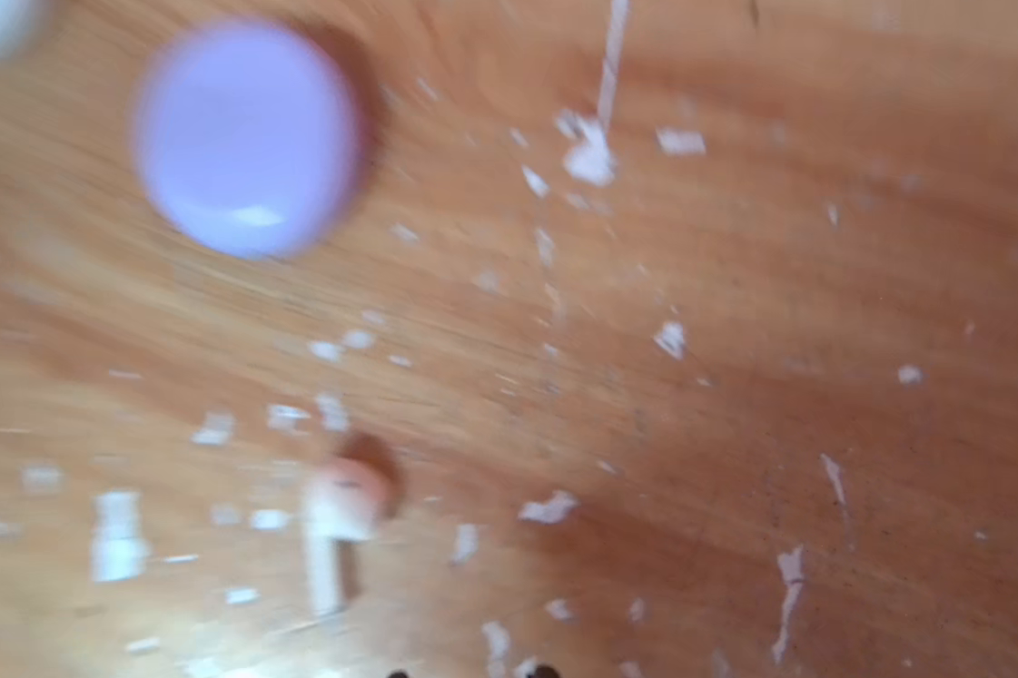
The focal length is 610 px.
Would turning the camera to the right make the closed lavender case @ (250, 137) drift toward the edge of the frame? yes
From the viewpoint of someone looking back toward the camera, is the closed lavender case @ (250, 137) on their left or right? right
